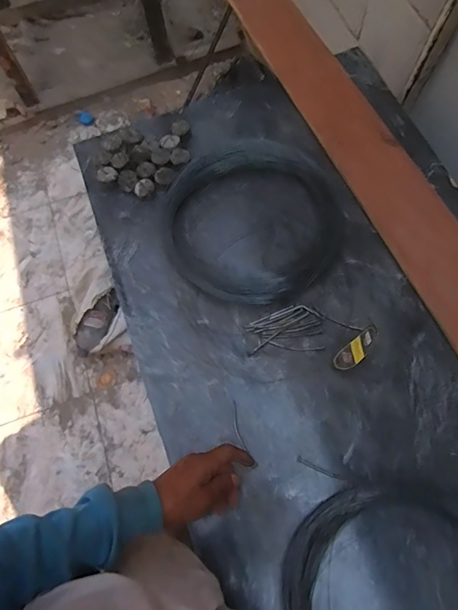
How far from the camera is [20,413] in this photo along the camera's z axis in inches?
56.11

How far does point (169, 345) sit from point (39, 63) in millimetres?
1990

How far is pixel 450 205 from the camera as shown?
752 mm

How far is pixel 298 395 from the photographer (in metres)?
0.657

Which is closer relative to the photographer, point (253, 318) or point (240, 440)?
point (240, 440)

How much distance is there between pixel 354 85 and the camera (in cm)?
86.2

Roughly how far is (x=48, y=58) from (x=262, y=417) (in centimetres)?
210.9

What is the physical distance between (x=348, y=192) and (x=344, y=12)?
70.9 centimetres

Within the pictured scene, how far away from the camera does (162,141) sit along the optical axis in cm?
82.7

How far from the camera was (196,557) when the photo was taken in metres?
0.580

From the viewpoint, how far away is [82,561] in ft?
1.403

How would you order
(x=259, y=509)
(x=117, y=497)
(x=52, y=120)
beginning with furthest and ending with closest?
(x=52, y=120), (x=259, y=509), (x=117, y=497)

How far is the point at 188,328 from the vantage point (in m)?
0.706

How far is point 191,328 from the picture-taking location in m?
0.706

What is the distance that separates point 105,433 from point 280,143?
103.2 cm

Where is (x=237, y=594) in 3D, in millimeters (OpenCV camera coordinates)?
(11, 364, 560)

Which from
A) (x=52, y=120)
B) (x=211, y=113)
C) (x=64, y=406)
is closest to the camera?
(x=211, y=113)

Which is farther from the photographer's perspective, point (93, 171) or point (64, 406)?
point (64, 406)

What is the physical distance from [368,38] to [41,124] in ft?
4.522

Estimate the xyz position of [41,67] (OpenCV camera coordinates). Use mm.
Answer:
(-873, -1103, 2075)

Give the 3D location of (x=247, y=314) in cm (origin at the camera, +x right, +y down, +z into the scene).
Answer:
(3.0, 1.5, 70.8)

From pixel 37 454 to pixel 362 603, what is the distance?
44.12 inches
